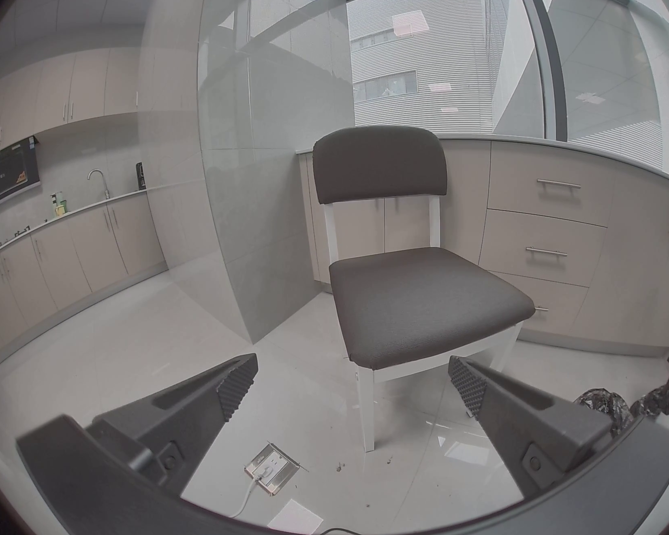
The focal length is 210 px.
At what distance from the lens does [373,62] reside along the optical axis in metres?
0.99

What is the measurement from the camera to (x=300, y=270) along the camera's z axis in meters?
1.09

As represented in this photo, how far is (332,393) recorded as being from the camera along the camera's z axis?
2.183 feet

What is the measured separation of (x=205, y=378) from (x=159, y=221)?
163.0 centimetres

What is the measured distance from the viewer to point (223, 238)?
0.70 m

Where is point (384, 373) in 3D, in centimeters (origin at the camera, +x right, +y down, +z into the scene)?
(7.9, 17.2, 31.3)

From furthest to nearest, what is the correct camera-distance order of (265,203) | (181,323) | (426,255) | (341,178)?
(181,323), (265,203), (426,255), (341,178)

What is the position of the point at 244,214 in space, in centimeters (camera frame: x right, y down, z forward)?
(-34.3, -19.8, 74.9)

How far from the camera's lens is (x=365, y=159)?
1.649 ft

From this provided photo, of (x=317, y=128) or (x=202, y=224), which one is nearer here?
(x=202, y=224)

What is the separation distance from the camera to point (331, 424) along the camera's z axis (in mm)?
560

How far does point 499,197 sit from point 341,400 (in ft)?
2.78

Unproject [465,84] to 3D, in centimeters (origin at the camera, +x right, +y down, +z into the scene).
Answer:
(69.1, -97.6, 75.1)

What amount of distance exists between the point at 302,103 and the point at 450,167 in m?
0.75

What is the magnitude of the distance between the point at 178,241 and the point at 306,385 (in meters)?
0.98

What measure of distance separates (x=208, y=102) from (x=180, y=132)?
195 mm

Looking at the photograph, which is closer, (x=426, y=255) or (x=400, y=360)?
(x=400, y=360)

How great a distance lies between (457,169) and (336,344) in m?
0.82

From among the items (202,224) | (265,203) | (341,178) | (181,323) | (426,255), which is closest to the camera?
(341,178)

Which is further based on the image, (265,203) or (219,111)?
(265,203)

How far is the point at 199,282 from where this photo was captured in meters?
1.01

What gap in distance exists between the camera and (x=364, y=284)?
443 millimetres

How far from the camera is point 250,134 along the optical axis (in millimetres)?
675
